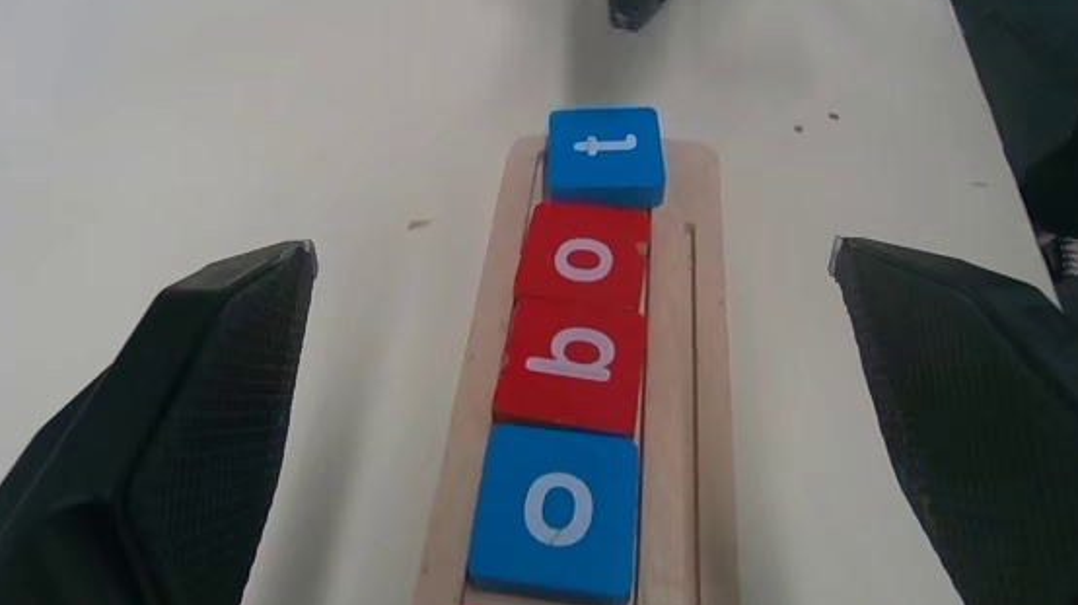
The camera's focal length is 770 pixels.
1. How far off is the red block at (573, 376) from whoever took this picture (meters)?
Approximately 0.167m.
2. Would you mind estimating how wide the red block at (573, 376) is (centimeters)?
Close to 2.9cm.
